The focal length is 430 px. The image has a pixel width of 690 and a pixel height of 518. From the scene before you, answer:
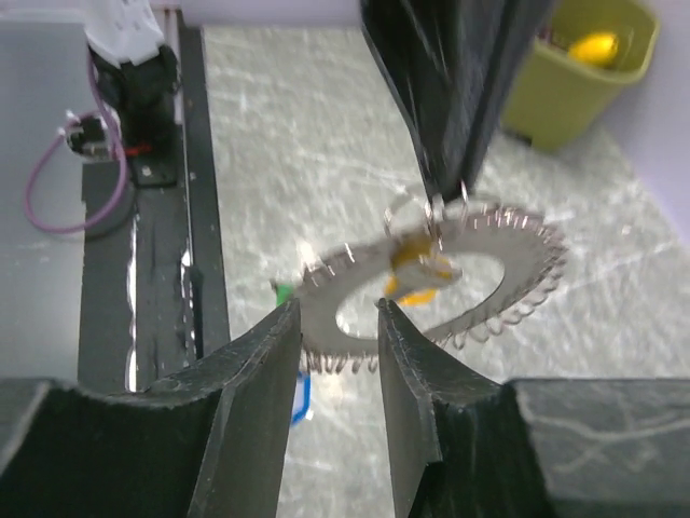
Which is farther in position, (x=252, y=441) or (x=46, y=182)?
(x=46, y=182)

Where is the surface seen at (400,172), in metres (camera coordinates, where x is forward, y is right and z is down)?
(0.647, 0.072, -0.130)

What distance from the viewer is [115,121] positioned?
58.3 centimetres

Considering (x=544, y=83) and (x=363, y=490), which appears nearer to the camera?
(x=363, y=490)

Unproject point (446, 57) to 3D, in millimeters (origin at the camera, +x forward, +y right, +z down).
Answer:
(135, 30, -64)

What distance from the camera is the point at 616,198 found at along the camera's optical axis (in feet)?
2.29

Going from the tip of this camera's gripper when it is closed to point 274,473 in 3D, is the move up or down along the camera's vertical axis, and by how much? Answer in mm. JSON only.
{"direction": "down", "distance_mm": 35}

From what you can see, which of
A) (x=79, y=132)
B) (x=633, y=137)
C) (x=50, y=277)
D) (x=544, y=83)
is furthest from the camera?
(x=633, y=137)

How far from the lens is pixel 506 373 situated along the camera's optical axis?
1.683 feet

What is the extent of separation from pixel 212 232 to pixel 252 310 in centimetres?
12.2

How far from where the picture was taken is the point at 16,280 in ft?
1.53

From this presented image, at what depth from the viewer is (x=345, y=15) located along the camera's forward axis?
0.81 metres

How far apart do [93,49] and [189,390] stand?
0.53 meters

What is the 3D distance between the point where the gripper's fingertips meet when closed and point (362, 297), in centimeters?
38.4

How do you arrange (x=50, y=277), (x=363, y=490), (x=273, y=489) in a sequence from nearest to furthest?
1. (x=273, y=489)
2. (x=363, y=490)
3. (x=50, y=277)

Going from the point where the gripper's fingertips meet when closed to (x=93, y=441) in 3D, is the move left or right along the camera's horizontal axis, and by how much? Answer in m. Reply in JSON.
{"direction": "left", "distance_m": 0.019}

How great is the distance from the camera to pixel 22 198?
1.696 ft

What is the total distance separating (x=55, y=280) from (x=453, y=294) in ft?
1.56

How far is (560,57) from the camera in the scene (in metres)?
0.58

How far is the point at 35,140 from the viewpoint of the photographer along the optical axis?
562 millimetres

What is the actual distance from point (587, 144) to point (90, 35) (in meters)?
0.77

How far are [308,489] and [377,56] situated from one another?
0.40 meters

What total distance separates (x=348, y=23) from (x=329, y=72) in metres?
0.17

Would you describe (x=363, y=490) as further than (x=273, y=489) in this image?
Yes

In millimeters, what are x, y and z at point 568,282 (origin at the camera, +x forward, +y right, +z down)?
(597, 306, 35)

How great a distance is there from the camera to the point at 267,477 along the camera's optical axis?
3.81 inches

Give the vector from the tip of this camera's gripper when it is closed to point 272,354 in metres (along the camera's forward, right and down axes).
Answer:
(-0.049, -0.014, 0.005)
